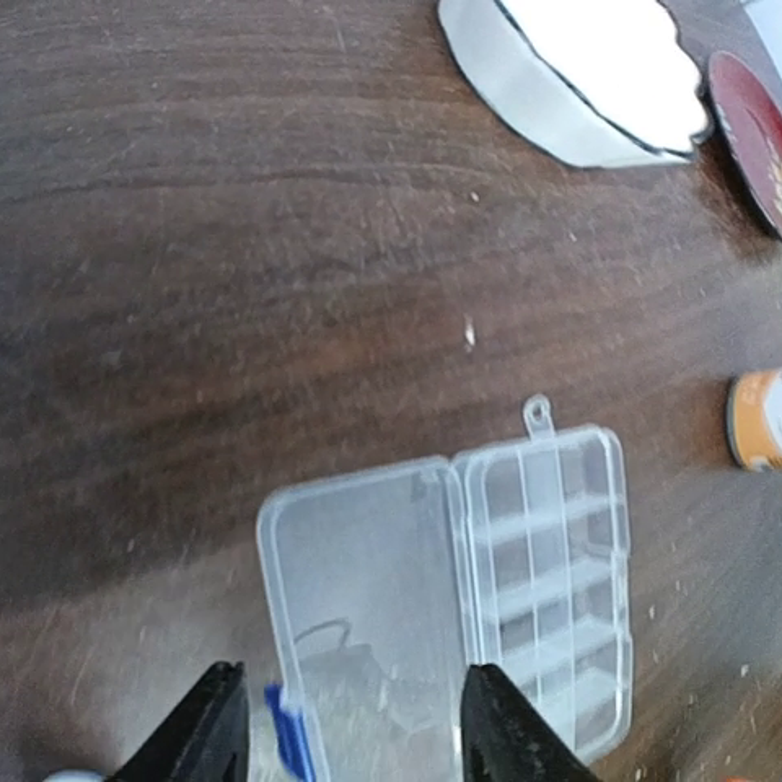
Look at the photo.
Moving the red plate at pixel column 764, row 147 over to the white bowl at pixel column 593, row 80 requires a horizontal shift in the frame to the left.
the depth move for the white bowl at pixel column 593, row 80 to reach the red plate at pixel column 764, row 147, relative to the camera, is farther
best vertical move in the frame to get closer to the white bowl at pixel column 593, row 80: up
